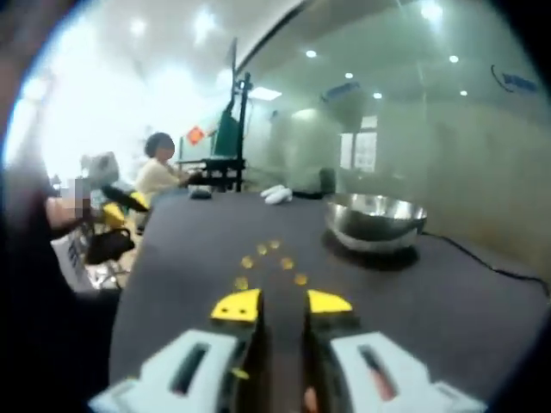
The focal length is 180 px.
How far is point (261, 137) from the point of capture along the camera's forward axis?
1482 millimetres

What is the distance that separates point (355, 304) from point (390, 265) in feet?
0.415

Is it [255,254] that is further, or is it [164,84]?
[164,84]

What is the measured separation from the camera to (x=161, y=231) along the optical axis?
33.5cm

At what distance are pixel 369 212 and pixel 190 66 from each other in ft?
14.050

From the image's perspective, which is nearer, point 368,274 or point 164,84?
point 368,274

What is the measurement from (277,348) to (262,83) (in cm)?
186.5

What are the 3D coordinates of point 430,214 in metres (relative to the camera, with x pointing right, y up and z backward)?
(0.469, -0.019, -0.442)

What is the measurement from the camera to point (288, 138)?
1124mm

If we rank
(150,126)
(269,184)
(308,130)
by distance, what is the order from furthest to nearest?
(150,126) → (269,184) → (308,130)

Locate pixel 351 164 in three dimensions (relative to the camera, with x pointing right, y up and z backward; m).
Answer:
(0.288, 0.189, -0.725)

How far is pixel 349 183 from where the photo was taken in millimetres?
756

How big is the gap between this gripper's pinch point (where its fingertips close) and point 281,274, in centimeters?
11.3

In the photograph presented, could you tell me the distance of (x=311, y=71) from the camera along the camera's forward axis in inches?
32.83

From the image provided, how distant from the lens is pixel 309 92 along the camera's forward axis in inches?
34.68

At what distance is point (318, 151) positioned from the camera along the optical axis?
0.897 meters

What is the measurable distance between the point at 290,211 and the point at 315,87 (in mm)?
744

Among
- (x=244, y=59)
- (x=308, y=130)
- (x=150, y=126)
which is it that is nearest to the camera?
(x=308, y=130)

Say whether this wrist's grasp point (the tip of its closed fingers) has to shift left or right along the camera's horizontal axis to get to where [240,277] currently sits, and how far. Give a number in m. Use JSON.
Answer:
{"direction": "left", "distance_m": 0.069}

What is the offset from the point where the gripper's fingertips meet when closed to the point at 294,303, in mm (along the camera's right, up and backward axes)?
(-1, -49, -52)

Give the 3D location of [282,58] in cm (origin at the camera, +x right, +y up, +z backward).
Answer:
(-1.5, 120.5, -107.6)

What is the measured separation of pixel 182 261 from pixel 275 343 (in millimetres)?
191

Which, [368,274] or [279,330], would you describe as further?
[368,274]

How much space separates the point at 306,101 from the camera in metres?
0.914

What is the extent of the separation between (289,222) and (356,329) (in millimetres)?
407

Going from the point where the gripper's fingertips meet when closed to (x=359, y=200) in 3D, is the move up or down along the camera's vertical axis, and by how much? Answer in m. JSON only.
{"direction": "up", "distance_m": 0.074}

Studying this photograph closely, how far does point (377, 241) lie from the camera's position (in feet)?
0.772
